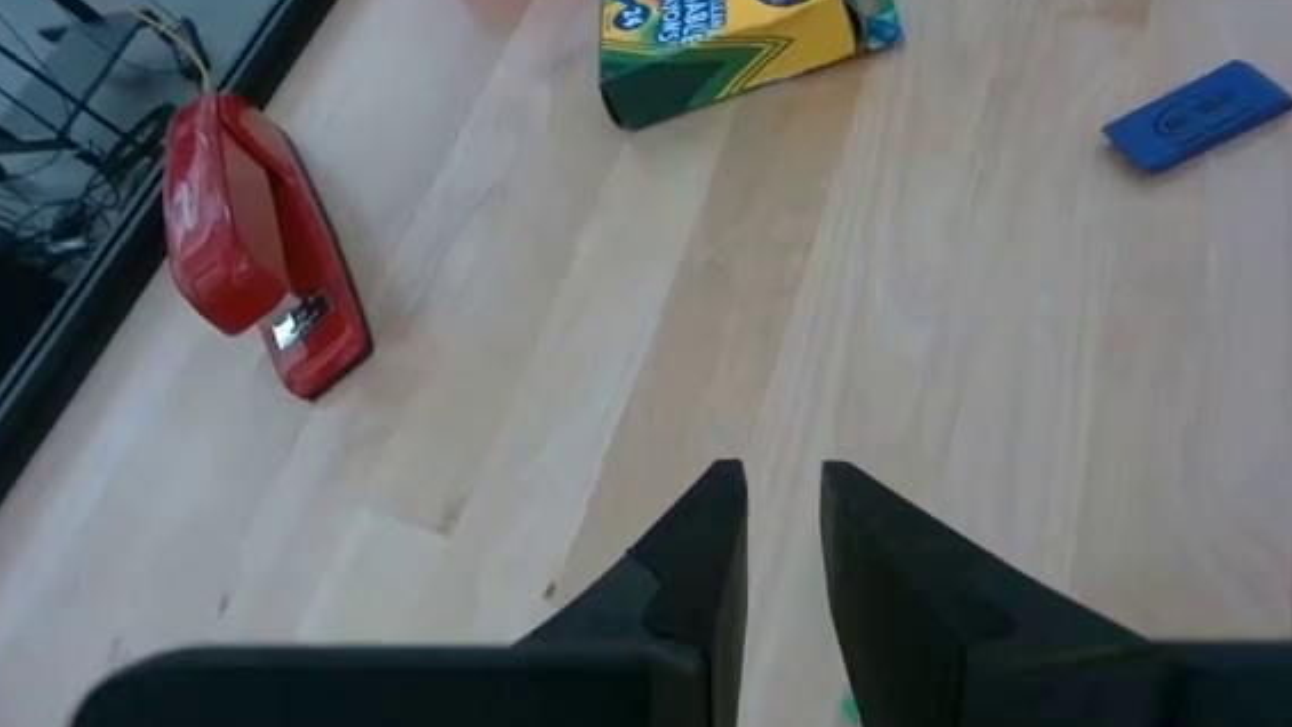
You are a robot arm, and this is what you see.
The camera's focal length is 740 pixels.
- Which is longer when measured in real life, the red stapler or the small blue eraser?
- the red stapler
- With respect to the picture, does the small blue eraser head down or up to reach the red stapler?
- down
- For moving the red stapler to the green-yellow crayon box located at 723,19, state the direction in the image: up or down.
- up
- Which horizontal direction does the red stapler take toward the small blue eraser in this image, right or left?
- right
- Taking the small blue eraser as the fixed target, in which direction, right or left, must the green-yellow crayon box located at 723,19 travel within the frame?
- right
